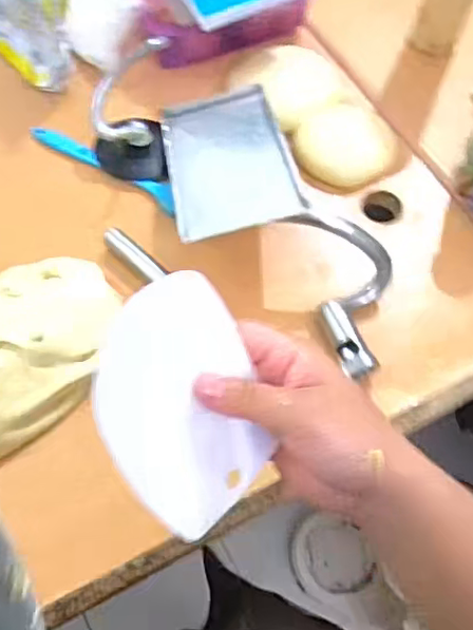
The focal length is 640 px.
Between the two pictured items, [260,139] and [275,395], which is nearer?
[275,395]

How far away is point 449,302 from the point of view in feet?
2.31

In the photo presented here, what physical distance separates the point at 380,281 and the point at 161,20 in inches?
17.69

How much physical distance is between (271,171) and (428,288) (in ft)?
0.70

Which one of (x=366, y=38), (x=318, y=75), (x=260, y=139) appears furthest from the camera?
(x=366, y=38)

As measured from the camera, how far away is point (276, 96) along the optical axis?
31.87 inches

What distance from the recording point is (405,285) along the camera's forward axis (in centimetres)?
72.0

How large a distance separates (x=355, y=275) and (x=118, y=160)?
0.32 metres

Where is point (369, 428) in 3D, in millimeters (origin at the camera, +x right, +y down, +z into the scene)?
(63, 54, 305)

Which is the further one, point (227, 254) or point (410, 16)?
point (410, 16)

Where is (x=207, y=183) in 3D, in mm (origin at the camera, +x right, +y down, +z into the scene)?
(-31, -139, 684)

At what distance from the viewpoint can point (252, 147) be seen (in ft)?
2.35

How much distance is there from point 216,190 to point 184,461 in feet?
1.38

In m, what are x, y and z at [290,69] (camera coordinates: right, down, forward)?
(0.068, -0.309, 0.824)

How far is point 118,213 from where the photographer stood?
75.7 centimetres

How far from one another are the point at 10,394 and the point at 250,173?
1.091 ft

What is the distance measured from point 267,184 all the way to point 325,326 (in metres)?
0.16

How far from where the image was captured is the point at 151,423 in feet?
0.99

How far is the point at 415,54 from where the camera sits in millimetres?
880

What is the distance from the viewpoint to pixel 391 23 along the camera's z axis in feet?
2.98

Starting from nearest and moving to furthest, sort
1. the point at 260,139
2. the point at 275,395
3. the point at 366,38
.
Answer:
the point at 275,395, the point at 260,139, the point at 366,38

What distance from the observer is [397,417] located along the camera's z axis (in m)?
0.63

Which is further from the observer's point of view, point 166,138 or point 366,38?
point 366,38
